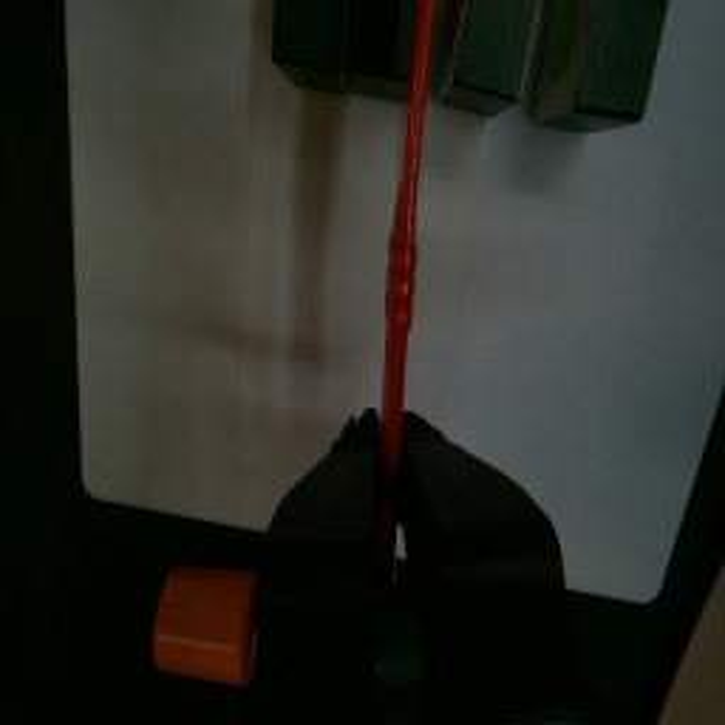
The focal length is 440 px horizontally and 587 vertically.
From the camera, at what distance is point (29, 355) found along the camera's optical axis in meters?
0.197

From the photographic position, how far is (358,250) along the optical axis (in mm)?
183

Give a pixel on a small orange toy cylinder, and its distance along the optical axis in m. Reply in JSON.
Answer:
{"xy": [205, 618], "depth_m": 0.197}

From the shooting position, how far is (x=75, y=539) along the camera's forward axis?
0.711ft

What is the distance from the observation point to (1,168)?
0.590 feet

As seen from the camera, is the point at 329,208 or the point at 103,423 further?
the point at 103,423

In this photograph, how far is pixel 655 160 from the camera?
0.566 feet

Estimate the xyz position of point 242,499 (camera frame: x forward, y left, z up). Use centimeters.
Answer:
(20.9, 5.8, -4.8)

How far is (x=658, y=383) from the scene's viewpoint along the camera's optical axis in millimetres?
192

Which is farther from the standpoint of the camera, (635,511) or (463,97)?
(635,511)

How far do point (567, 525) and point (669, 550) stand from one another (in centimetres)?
5.0

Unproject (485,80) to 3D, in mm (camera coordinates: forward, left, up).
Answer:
(133, -36, 64)

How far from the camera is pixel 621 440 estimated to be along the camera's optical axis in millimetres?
198

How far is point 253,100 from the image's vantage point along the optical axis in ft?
0.564

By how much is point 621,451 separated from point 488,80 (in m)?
0.139

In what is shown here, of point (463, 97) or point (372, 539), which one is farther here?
point (463, 97)

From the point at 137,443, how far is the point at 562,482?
0.647ft
